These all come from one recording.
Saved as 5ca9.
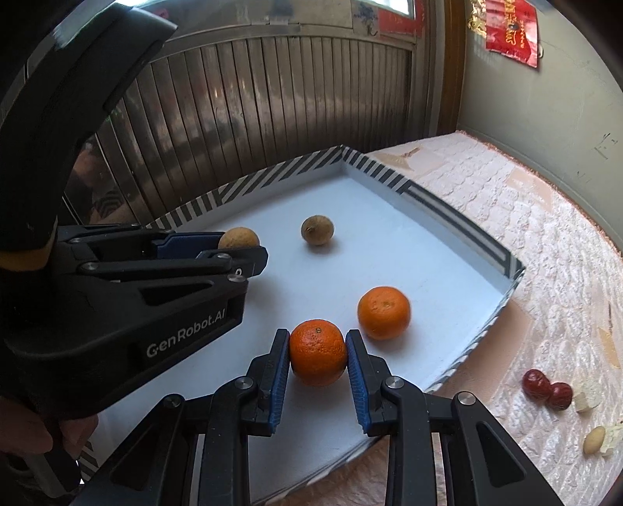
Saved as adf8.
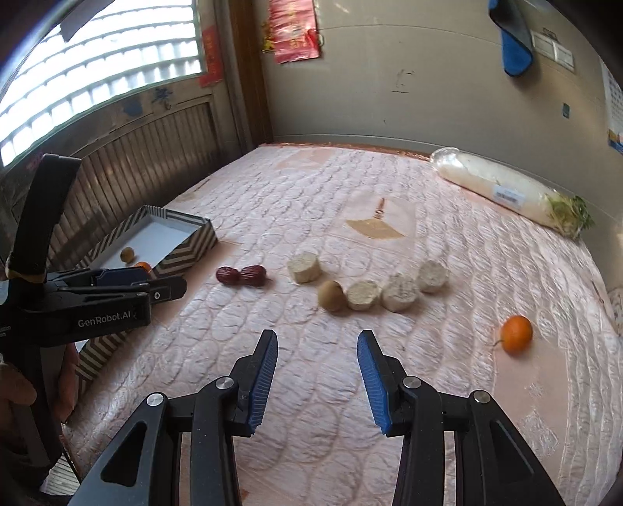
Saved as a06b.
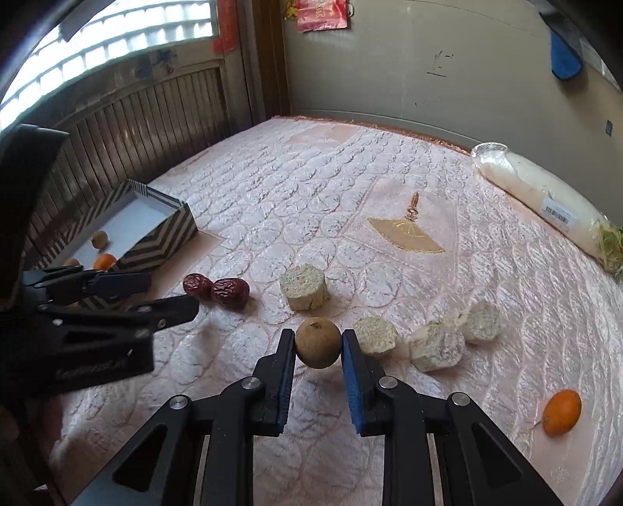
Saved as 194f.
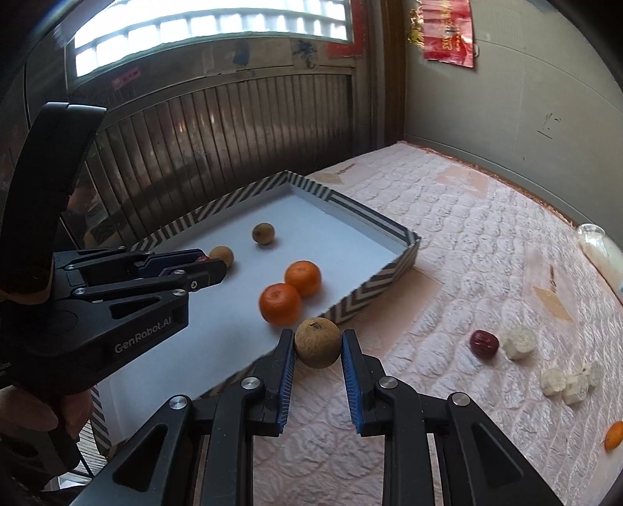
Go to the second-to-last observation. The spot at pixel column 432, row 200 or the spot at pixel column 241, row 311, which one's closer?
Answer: spot at pixel column 241, row 311
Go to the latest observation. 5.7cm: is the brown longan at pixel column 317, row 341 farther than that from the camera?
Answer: yes
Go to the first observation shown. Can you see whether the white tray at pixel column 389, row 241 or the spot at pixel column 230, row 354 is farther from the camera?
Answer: white tray at pixel column 389, row 241
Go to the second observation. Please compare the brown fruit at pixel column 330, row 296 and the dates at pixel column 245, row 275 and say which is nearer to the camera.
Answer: brown fruit
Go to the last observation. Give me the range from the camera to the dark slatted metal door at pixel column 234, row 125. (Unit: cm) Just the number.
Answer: 36.0
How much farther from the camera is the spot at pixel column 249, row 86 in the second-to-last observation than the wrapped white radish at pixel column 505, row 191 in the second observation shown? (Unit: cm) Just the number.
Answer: 25.7
